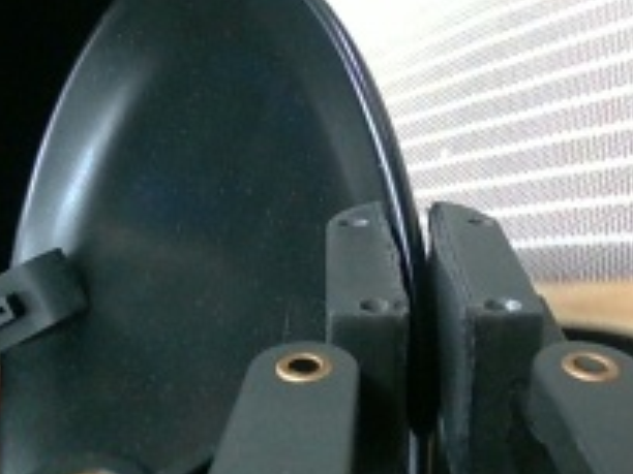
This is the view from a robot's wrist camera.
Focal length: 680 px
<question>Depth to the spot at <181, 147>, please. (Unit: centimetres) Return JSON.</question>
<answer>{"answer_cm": 20.3}</answer>
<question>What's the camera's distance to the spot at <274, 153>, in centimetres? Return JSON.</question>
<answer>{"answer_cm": 16.9}</answer>
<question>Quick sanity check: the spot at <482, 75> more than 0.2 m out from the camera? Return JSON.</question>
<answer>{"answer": true}</answer>
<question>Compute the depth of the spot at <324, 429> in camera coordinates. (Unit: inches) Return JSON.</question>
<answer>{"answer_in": 2.4}</answer>
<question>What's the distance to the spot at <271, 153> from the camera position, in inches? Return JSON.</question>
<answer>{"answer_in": 6.7}</answer>
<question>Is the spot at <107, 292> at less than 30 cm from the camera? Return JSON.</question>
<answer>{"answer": true}</answer>
